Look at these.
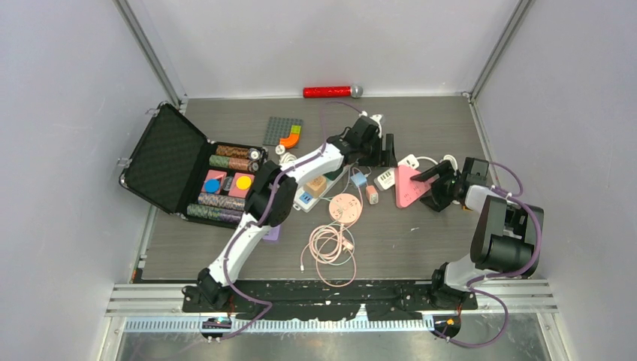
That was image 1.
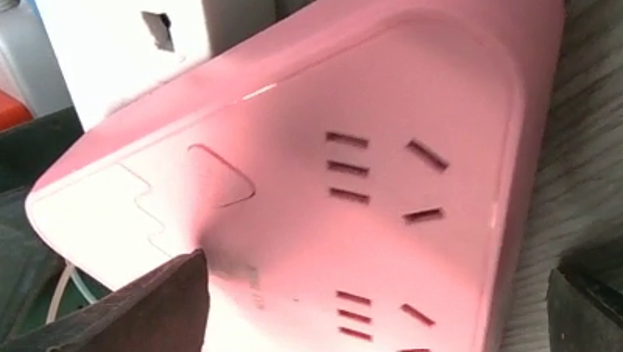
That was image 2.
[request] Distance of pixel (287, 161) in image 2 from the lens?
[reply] The depth is 121 mm.
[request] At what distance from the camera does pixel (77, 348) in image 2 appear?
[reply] About 95 mm.
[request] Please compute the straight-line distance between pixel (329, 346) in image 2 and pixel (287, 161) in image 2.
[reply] ~54 mm
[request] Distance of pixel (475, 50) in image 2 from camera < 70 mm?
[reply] No.
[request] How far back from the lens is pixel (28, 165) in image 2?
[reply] Depth: 260 mm.
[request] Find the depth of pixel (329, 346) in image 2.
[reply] It's roughly 154 mm from the lens.
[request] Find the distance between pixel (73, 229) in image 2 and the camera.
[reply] 174 mm or so.
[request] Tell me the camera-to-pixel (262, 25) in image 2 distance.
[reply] 176 mm from the camera.
